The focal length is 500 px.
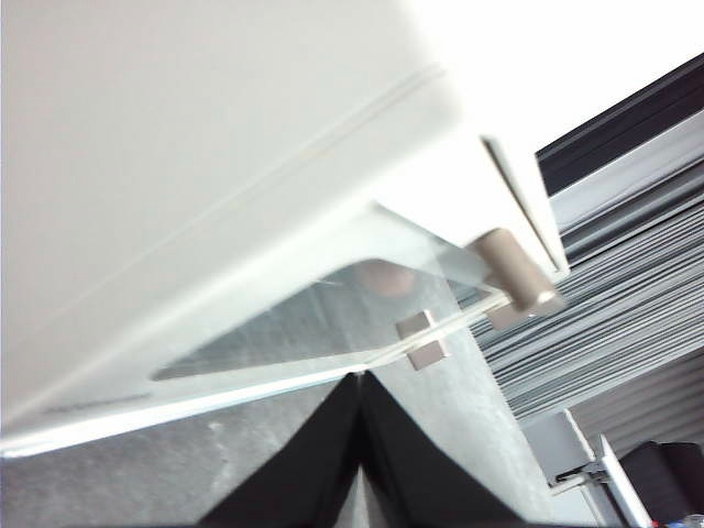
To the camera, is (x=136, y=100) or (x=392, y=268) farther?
(x=392, y=268)

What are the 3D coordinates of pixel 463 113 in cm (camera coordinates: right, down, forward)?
(1.7, -2.5, 8.3)

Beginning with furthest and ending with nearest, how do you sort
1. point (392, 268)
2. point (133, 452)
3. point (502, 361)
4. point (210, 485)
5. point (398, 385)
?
point (502, 361), point (398, 385), point (210, 485), point (133, 452), point (392, 268)

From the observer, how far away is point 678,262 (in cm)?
103.8

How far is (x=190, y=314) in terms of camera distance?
107mm

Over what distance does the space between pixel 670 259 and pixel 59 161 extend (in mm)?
1155

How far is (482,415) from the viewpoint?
2.515 feet

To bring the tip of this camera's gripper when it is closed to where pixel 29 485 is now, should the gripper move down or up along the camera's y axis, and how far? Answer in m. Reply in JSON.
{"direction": "down", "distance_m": 0.052}

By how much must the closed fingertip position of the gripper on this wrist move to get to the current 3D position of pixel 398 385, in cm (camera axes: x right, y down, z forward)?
(4.1, 10.1, 41.7)

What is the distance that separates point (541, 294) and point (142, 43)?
12.2 cm

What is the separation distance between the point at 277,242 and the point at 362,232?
26mm

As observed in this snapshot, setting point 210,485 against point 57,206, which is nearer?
point 57,206

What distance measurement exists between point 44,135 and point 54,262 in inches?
1.24

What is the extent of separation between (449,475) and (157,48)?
10.1 centimetres

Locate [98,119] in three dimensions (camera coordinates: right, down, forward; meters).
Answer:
(-0.058, -0.033, 0.112)

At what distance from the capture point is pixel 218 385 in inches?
8.91

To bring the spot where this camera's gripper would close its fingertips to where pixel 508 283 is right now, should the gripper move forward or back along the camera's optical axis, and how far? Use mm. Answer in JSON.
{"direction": "forward", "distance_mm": 32}

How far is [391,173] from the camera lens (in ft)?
0.287

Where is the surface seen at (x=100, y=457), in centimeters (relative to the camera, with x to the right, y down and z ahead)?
(-11.1, 8.3, 21.6)

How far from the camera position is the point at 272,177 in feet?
0.300

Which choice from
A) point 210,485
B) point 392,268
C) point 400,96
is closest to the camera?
point 400,96

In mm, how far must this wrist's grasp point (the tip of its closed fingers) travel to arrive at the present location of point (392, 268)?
52

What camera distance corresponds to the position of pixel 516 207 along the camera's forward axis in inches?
5.81

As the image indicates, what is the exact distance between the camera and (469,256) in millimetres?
182

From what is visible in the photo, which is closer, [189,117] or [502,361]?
[189,117]

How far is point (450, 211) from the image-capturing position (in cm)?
12.1

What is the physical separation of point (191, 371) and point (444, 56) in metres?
0.136
